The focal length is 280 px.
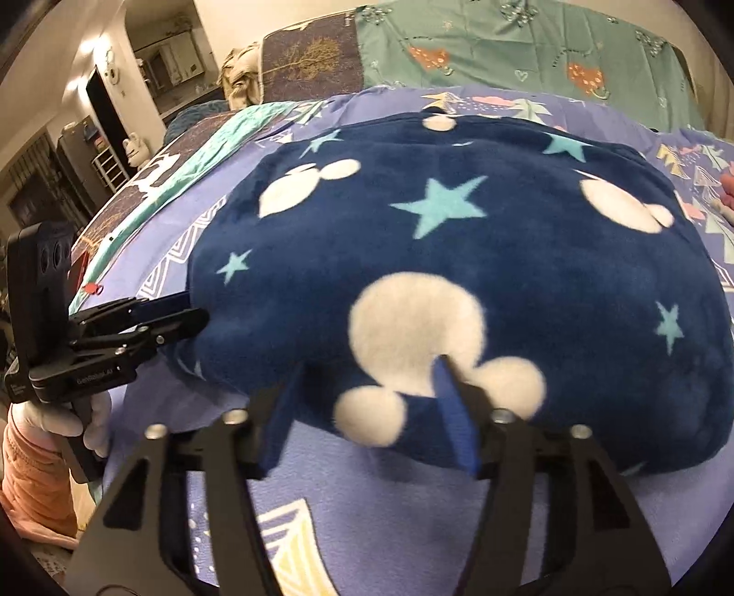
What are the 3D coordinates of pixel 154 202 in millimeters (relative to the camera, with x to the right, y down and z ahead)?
(-474, -196, 471)

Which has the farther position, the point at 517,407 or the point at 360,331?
the point at 360,331

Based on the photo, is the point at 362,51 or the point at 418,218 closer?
the point at 418,218

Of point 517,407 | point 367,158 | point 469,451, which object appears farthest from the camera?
point 367,158

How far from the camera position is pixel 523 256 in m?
0.116

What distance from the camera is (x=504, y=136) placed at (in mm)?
208

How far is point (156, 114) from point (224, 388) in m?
3.263

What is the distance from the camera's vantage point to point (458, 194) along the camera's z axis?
0.501 ft

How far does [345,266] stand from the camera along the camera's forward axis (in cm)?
14.1

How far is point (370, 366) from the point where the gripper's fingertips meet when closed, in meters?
0.011

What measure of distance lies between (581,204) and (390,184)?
12.3 centimetres

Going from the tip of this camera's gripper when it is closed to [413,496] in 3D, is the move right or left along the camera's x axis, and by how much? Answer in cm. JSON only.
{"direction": "right", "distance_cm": 2.0}

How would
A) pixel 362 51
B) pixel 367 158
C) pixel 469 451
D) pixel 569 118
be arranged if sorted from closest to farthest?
pixel 469 451 < pixel 367 158 < pixel 569 118 < pixel 362 51

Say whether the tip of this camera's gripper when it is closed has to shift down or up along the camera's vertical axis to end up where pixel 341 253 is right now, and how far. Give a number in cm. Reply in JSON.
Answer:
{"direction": "up", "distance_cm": 5.6}

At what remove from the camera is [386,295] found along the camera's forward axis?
0.128 m

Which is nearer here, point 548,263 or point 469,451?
point 469,451

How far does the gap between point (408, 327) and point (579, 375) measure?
7.7cm

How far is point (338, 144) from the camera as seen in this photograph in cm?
24.9

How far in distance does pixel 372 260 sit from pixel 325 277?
2.5 centimetres

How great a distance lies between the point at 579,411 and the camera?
0.264ft

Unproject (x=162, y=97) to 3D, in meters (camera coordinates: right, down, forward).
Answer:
(-2.601, -2.448, 2.202)

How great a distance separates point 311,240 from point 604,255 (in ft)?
0.522

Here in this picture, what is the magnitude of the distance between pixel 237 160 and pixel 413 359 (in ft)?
2.107

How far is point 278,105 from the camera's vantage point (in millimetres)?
686

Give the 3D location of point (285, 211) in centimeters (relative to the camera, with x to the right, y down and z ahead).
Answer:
(-6.0, -5.8, 19.4)

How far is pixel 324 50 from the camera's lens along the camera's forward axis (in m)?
0.876

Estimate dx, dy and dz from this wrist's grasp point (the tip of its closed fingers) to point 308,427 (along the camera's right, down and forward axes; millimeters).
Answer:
(-33, 38, 9)
